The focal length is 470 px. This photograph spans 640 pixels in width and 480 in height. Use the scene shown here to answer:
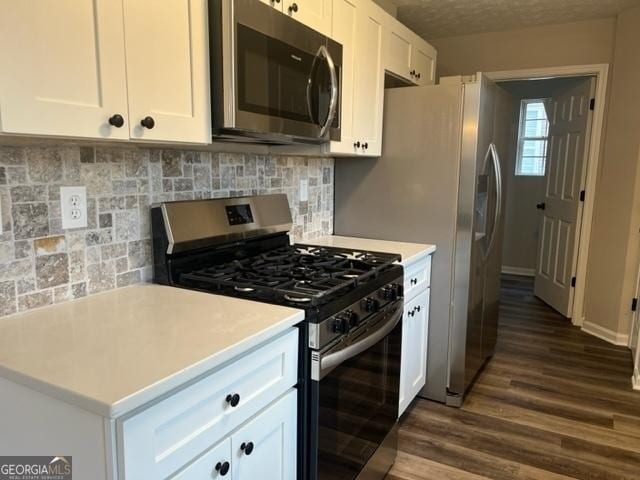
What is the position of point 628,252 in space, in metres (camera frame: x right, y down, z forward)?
(2.26, 0.09, 3.44)

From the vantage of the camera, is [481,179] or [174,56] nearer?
[174,56]

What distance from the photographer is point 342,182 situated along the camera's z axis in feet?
9.12

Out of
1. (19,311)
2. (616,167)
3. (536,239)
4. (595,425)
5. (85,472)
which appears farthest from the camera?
(536,239)

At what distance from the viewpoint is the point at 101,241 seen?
1477mm

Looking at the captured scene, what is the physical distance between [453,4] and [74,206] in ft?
9.17

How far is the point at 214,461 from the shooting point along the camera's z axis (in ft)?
3.51

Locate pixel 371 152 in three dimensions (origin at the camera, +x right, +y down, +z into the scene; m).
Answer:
(0.27, -0.46, 2.49)

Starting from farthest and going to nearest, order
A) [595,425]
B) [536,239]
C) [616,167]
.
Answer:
[536,239] → [616,167] → [595,425]

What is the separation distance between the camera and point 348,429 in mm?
1576

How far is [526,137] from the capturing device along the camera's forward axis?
5449 millimetres

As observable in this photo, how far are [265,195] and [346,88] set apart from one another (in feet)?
1.99

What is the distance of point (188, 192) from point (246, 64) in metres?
0.55

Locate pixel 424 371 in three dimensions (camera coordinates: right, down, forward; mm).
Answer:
(572, 720, 2574)

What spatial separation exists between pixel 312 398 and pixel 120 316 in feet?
1.91

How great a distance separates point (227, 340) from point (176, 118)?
2.11ft

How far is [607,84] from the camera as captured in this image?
3562mm

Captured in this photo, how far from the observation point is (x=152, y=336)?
1.11 m

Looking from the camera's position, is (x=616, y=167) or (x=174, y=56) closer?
(x=174, y=56)

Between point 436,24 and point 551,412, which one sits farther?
point 436,24

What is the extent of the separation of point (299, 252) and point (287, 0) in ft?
3.34

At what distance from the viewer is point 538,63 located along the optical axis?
3.71 metres

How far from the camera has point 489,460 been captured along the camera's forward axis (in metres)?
2.10
